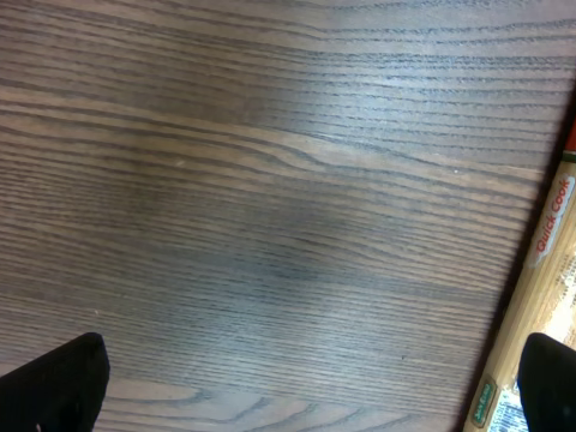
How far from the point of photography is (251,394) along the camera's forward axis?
24.3 cm

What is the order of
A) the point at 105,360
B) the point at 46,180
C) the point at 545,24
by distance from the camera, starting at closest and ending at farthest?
the point at 105,360 → the point at 545,24 → the point at 46,180

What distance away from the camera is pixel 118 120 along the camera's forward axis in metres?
0.20

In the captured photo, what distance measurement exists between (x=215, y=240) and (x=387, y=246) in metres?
0.10

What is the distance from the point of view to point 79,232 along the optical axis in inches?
8.55

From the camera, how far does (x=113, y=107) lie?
0.654ft

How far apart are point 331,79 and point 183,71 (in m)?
0.07

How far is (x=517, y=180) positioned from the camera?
20.4cm

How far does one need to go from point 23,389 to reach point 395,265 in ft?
0.60

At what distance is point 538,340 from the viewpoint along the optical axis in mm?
82

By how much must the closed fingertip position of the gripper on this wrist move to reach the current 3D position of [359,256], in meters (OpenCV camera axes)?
(0.036, -0.011, 0.122)

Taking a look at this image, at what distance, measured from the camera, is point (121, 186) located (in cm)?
21.0

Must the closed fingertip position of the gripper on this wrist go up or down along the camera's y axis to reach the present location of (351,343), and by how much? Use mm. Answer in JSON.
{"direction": "down", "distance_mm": 43}

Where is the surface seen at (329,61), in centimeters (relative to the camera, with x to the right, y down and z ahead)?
(2.1, -7.6, 19.1)

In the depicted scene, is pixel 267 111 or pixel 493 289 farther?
pixel 493 289

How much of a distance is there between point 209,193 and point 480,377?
20.0 cm

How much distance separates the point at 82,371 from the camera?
0.09m

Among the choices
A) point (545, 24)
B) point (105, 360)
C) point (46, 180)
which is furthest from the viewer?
point (46, 180)

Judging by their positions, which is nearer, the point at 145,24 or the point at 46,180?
the point at 145,24

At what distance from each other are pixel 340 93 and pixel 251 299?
0.12 meters

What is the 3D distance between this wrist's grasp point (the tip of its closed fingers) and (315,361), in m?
0.15

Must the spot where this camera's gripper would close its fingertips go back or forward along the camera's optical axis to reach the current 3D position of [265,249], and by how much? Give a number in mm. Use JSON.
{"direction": "forward", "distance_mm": 122}

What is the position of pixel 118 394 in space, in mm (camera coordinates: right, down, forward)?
(-105, 111, 245)

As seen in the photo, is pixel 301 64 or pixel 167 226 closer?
pixel 301 64

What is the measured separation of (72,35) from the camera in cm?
19.1

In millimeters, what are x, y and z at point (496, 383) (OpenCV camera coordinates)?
(120, 97, 217)

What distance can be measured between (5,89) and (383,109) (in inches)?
7.41
